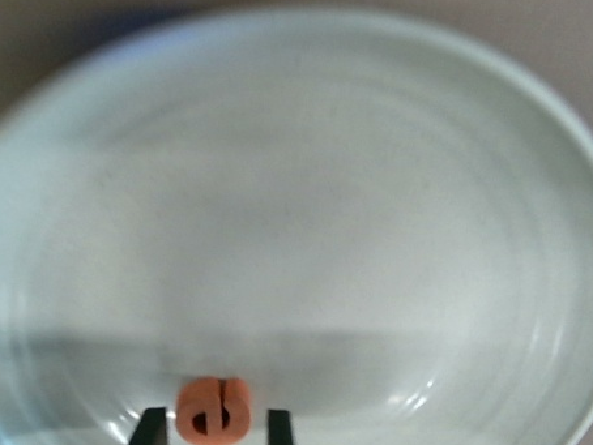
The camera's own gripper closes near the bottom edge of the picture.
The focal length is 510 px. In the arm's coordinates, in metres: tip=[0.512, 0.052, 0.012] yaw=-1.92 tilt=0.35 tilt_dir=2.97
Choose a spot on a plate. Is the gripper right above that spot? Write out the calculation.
Plate: pixel (335, 208)
Where the gripper would land: (219, 431)
Offset right in the picture: about 0.034 m
Offset up in the picture: about 0.075 m
Picture right, in the arm's axes = (cos(yaw), sin(yaw)) = (cos(-1.92), sin(-1.92)) = (-0.342, -0.940)
Picture up, in the arm's axes = (-sin(yaw), cos(yaw)) = (0.940, -0.342)
Move = offset right * picture right + offset up * picture up = 0.034 * (-0.342, -0.940) + 0.075 * (0.940, -0.342) = (0.059, -0.058) m
Goal = tip + move = (0.512, 0.052) + (0.059, -0.058) = (0.571, -0.006) m
Length of the move = sqrt(0.059^2 + (-0.058)^2) = 0.083 m
Lined up (within 0.02 m)? 0.083 >= 0.02, so no
